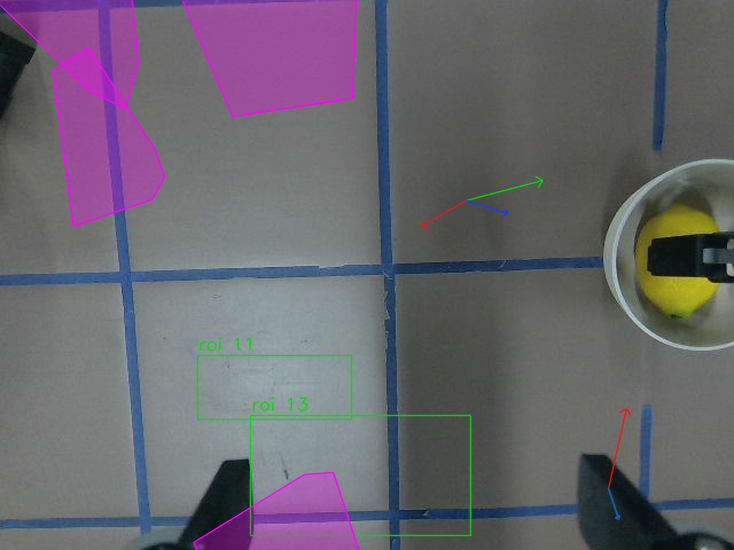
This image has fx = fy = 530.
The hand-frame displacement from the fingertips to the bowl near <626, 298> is 21 cm right, 1 cm up and 30 cm forward.
